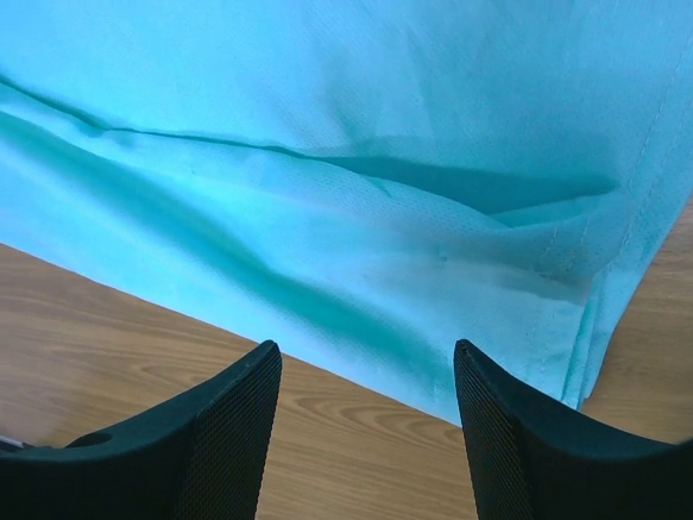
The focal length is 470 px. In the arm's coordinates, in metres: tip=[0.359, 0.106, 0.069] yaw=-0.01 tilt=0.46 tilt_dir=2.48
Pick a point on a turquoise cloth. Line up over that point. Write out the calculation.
Turquoise cloth: at (363, 183)
Going straight down, the gripper lands at: (412, 272)
Gap right in the picture ≈ -0.018 m
Gap up in the picture ≈ 0.037 m
Picture right, in the arm's axes = (cos(yaw), sin(yaw)) = (cos(-0.01), sin(-0.01)) = (1.000, -0.010)
Picture up, in the arm's axes = (-sin(yaw), cos(yaw)) = (0.010, 1.000)
Move = gap right · picture right + gap up · picture up = -0.018 · (1.000, -0.010) + 0.037 · (0.010, 1.000) = (-0.018, 0.037) m
Goal = tip + move = (0.359, 0.106) + (-0.018, 0.037) = (0.341, 0.143) m
Distance to move = √((-0.018)² + 0.037²) = 0.041 m
Already lined up (within 0.02 m)? 0.041 ≥ 0.02, so no
